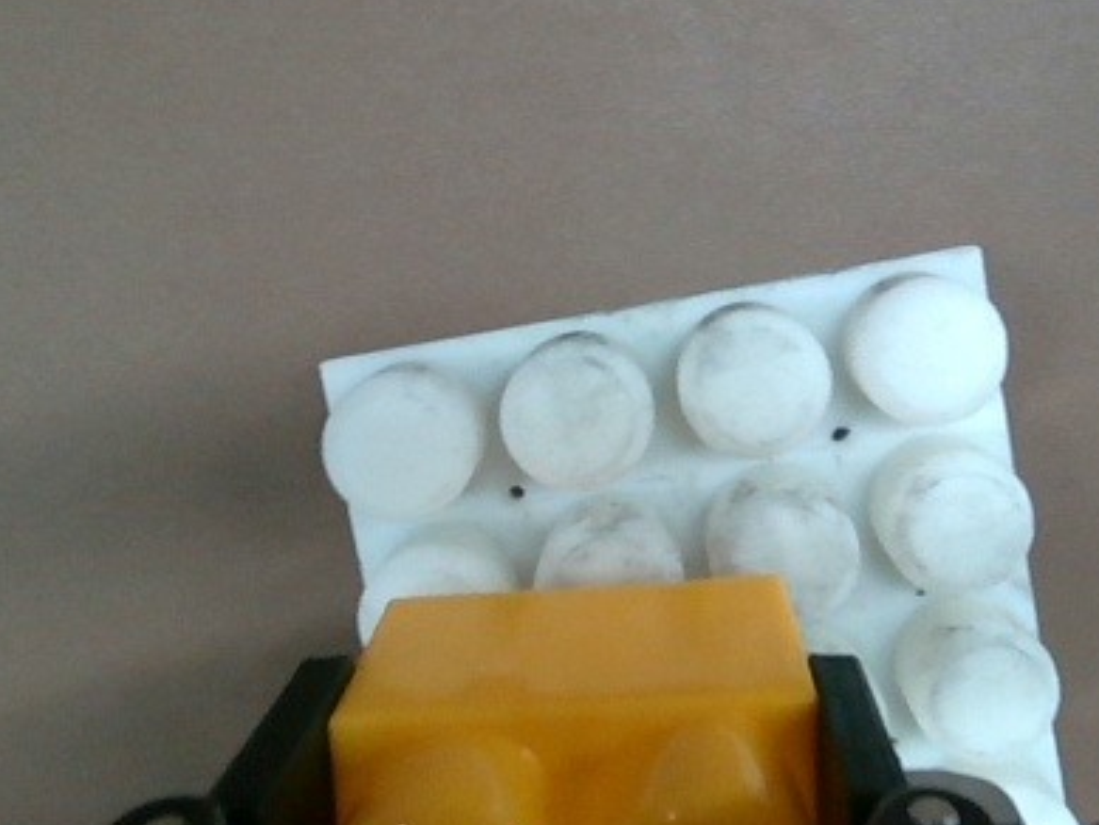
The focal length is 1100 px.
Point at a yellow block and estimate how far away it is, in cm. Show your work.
Location: (572, 755)
Edges: (334, 765), (812, 765)
Apparent span = 812 - 334 = 478 px
Physical span ≈ 5.9 cm
Distance = focal length × physical span / apparent span = 1100 × 5.9 / 478 = 13.6 cm
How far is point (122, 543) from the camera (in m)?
0.216
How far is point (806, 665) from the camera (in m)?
0.144
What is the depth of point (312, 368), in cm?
21.5
